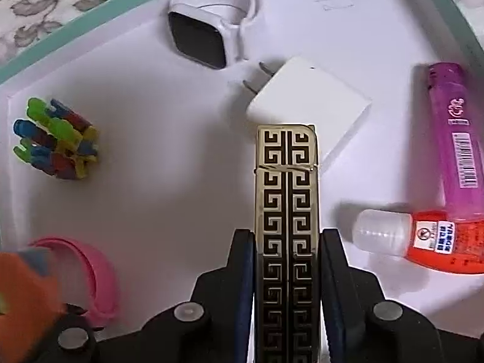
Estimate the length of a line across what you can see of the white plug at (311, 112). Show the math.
Actual span ≈ 4.4 cm
Edge pixels: (266, 82), (349, 137)
Span in the image = √((349 - 266)² + (137 - 82)²) = 100 px
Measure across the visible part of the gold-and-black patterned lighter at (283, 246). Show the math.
Actual span ≈ 1.9 cm
Edge pixels: (255, 246), (317, 246)
Span in the image = 317 - 255 = 62 px
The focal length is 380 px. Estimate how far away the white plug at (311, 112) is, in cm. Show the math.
Distance from the camera = focal length × actual span / span in the image = 380 × 4.4 / 100 = 16.7 cm
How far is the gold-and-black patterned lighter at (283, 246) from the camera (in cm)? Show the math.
Distance from the camera = focal length × actual span / span in the image = 380 × 1.9 / 62 = 11.6 cm
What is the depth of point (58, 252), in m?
0.189
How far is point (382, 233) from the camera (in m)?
0.152
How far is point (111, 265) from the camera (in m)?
0.182
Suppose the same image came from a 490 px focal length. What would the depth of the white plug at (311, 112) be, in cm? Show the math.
Distance from the camera = focal length × actual span / span in the image = 490 × 4.4 / 100 = 21.6 cm
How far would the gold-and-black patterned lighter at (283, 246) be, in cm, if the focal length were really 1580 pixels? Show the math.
Distance from the camera = focal length × actual span / span in the image = 1580 × 1.9 / 62 = 48.4 cm
